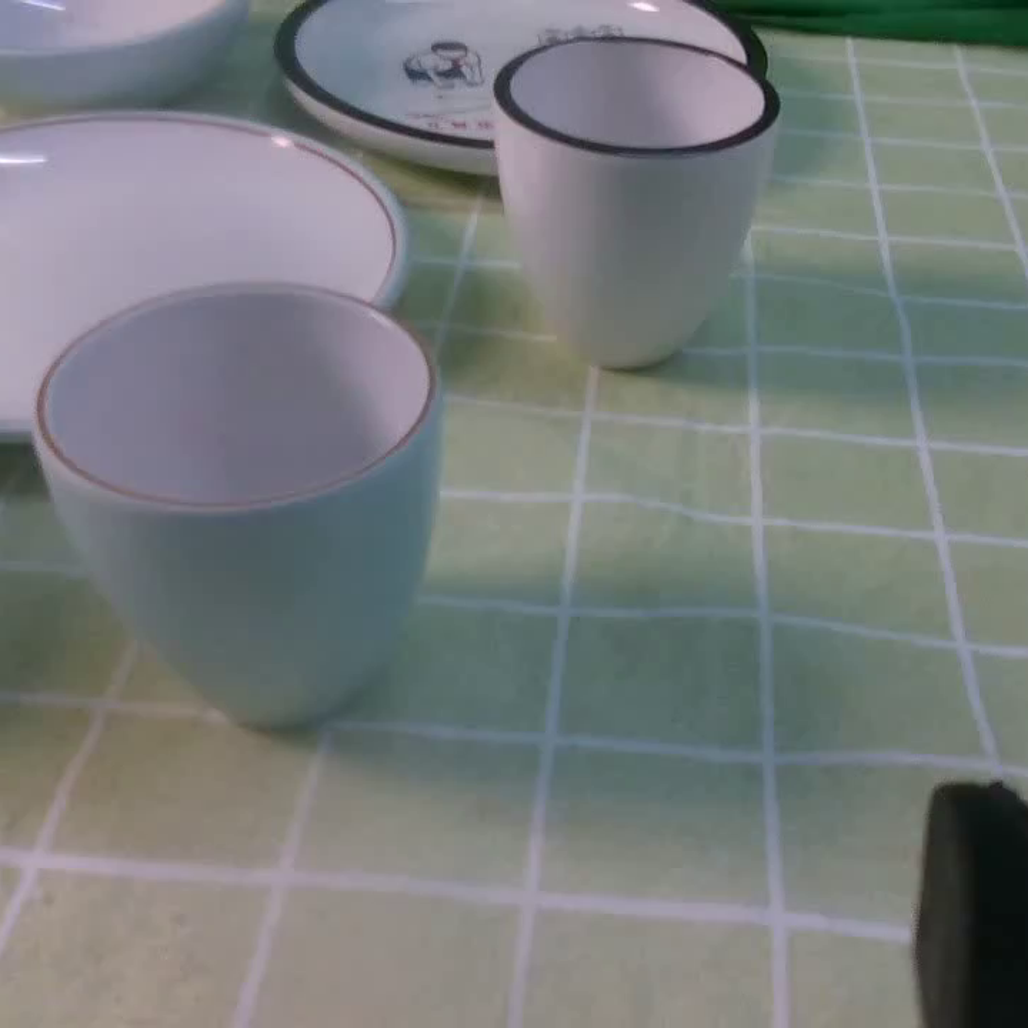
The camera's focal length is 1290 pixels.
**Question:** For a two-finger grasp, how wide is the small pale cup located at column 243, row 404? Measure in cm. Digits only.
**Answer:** 6.7

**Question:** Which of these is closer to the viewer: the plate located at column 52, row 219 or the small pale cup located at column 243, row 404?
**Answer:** small pale cup

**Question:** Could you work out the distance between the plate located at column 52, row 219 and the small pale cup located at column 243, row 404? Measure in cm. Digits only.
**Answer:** 18.4

